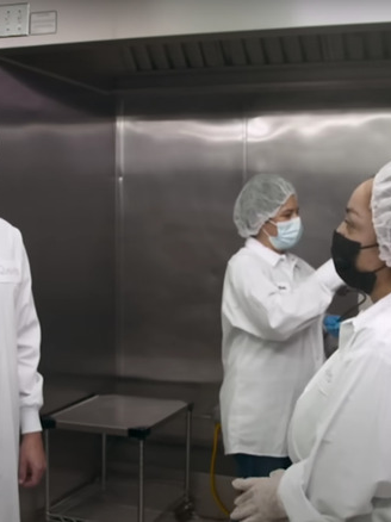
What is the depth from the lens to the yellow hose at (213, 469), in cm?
277.3
